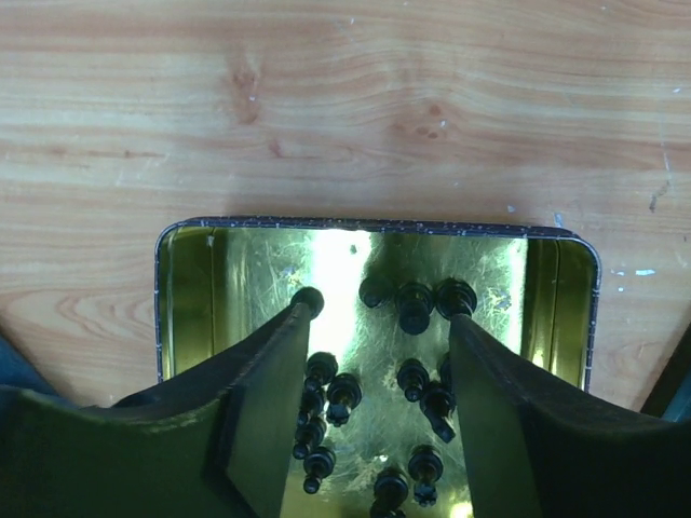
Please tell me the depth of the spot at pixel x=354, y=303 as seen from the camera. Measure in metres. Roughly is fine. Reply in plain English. The spot at pixel x=354, y=303 has a depth from the camera of 0.23 m.
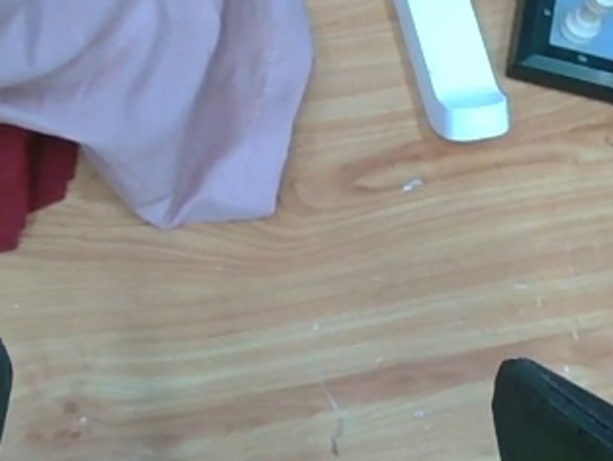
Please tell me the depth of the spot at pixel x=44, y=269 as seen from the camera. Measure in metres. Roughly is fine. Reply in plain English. The spot at pixel x=44, y=269 has a depth from the camera of 0.36 m.
